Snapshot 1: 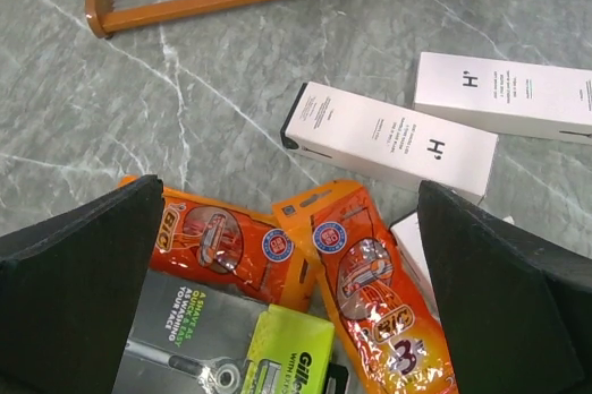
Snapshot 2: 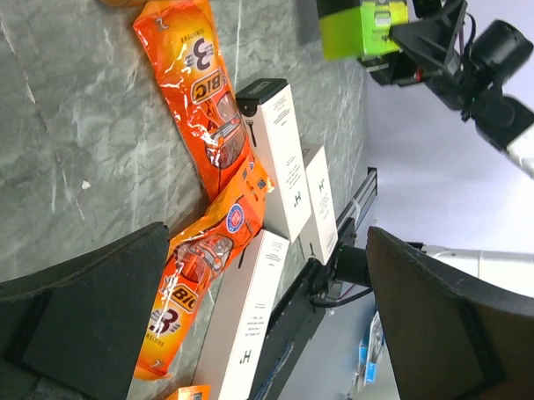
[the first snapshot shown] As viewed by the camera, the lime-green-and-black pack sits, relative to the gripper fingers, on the left.
